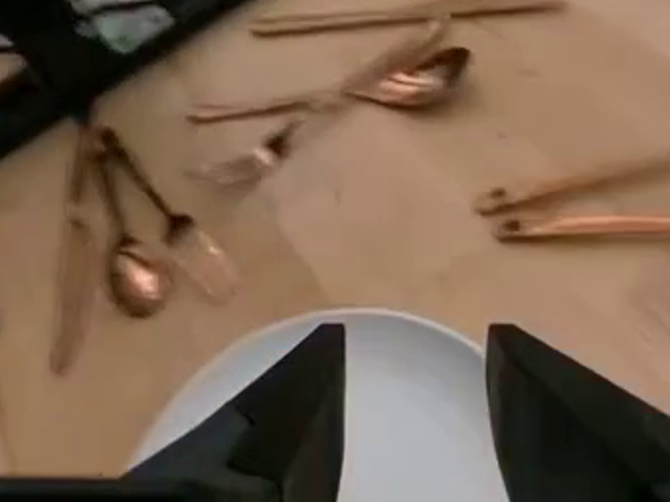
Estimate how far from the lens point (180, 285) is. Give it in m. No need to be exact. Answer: ~0.38 meters
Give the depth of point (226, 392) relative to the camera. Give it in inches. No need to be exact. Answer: ~12 inches
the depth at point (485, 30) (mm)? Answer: ~418 millimeters
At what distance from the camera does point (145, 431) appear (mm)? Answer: ~334 millimeters
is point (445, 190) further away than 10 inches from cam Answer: Yes
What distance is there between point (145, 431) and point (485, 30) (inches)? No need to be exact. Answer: ~13 inches
